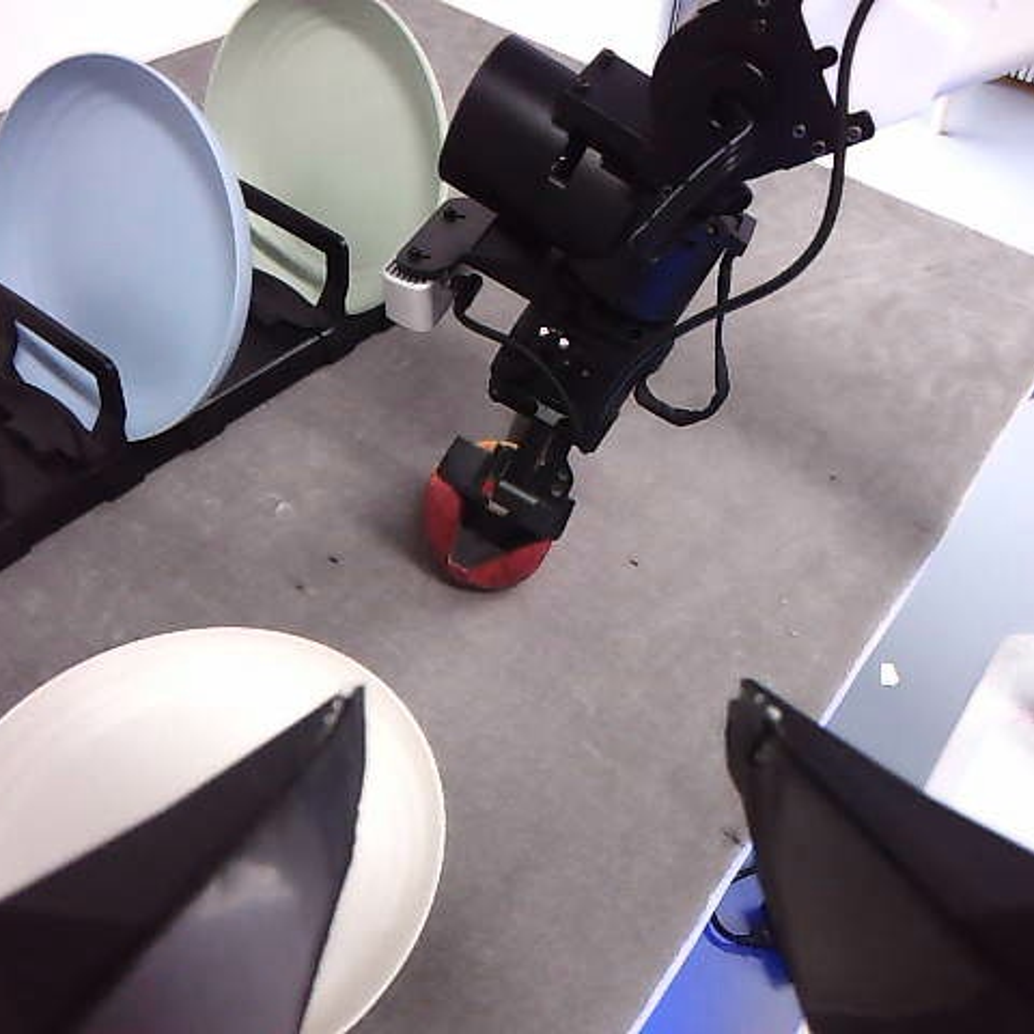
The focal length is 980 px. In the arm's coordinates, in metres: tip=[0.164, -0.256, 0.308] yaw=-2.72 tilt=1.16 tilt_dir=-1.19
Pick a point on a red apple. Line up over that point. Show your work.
Red apple: at (509, 567)
Going straight down, the gripper lands: below the picture
Error right in the picture ≈ 0.005 m
Error up in the picture ≈ 0.265 m
Picture right, in the arm's axes = (cos(yaw), sin(yaw)) = (cos(-2.72), sin(-2.72)) = (-0.912, -0.409)
Picture up, in the arm's axes = (-sin(yaw), cos(yaw)) = (0.409, -0.912)
Move = error right × picture right + error up × picture up = 0.005 × (-0.912, -0.409) + 0.265 × (0.409, -0.912) = (0.104, -0.244) m
New position = tip + move = (0.164, -0.256) + (0.104, -0.244) = (0.268, -0.500) m
Length of the move = √(0.104² + (-0.244)²) = 0.265 m
Lined up before moving (within 0.02 m)? 0.265 ≥ 0.02, so no
